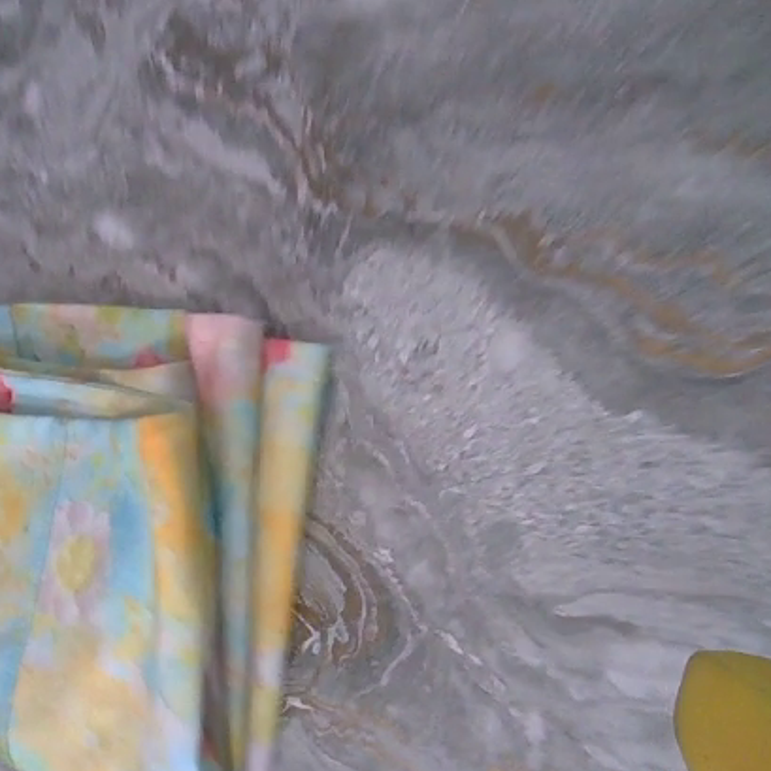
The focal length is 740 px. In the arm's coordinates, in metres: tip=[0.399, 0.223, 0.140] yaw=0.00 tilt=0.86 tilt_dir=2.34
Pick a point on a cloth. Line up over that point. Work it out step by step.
Cloth: at (82, 453)
Going straight down, the gripper lands at: (623, 596)
Gap right in the picture ~ -0.175 m
Gap up in the picture ~ 0.047 m
Picture right, in the arm's axes = (cos(yaw), sin(yaw)) = (cos(0.00), sin(0.00)) = (1.000, 0.000)
Picture up, in the arm's axes = (-sin(yaw), cos(yaw)) = (0.000, 1.000)
Move = gap right * picture right + gap up * picture up = -0.175 * (1.000, 0.000) + 0.047 * (0.000, 1.000) = (-0.175, 0.047) m
Goal = tip + move = (0.399, 0.223) + (-0.175, 0.047) = (0.224, 0.270) m
Length of the move = sqrt((-0.175)**2 + 0.047**2) = 0.181 m
Lined up before moving (within 0.02 m)? 0.181 >= 0.02, so no
